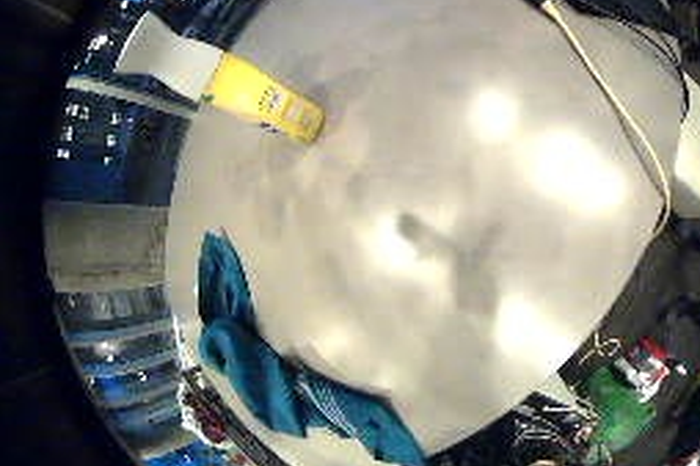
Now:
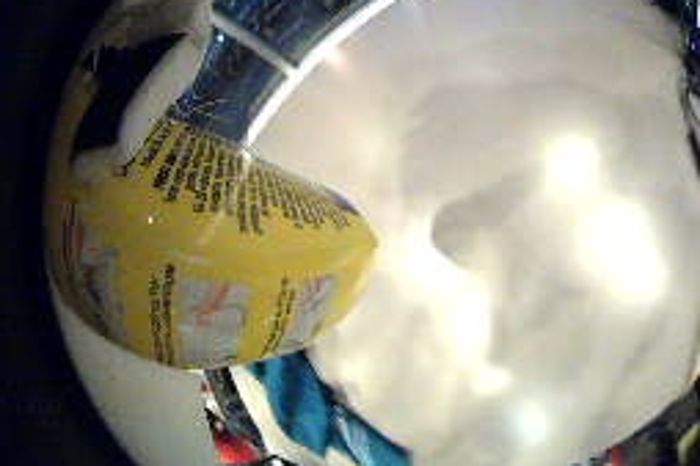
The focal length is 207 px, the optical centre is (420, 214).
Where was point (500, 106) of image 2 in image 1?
[336, 41]
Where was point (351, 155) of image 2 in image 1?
[241, 134]
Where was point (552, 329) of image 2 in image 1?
[427, 172]
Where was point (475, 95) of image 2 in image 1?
[318, 44]
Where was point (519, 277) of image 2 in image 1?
[377, 142]
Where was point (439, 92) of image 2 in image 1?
[293, 56]
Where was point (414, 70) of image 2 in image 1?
[276, 52]
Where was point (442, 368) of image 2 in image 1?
[351, 265]
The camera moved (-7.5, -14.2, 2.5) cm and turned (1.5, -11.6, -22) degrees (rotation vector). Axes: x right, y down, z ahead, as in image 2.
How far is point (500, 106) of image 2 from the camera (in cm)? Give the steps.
Same point in image 1: (336, 41)
Lens distortion: too large to triangulate
Estimated depth ~ 24.0 cm
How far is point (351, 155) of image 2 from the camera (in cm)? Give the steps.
Same point in image 1: (241, 134)
Lens distortion: too large to triangulate
Estimated depth ~ 31.8 cm
